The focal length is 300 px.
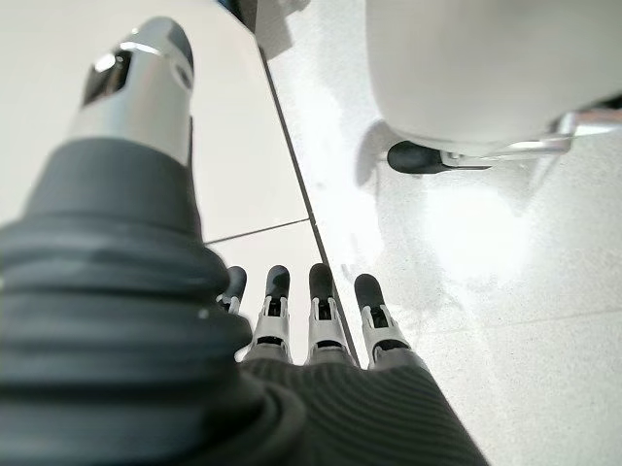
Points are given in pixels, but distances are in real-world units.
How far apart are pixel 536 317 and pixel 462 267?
0.14m

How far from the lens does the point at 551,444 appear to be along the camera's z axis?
0.55 metres

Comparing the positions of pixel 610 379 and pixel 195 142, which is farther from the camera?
pixel 610 379

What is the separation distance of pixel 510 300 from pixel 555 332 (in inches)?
3.25

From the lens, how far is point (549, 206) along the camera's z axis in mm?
513

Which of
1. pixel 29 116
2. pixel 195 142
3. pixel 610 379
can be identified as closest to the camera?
pixel 29 116

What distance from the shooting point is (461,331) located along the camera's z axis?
1.907 ft

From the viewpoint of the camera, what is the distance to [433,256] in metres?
0.58

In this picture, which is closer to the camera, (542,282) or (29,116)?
(29,116)

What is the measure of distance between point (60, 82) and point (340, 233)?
0.49 m

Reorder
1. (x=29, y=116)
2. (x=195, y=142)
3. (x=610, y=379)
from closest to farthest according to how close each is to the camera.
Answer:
1. (x=29, y=116)
2. (x=195, y=142)
3. (x=610, y=379)

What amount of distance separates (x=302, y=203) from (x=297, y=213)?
0.04 m

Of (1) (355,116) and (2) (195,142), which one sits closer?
(2) (195,142)

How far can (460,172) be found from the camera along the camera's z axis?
21.64 inches

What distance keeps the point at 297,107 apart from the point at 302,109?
11 mm

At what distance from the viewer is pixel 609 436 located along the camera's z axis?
1.711ft

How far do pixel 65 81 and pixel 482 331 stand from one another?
693 millimetres

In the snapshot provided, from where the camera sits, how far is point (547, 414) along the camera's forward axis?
55.1 centimetres

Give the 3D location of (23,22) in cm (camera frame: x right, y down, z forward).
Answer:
(-18.4, -13.4, 21.5)

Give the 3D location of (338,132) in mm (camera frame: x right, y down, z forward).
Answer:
(94, -162, 592)

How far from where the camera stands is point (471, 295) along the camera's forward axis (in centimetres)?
56.7

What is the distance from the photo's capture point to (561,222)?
51.0 cm

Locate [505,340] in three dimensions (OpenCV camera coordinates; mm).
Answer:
(386, 223, 560)
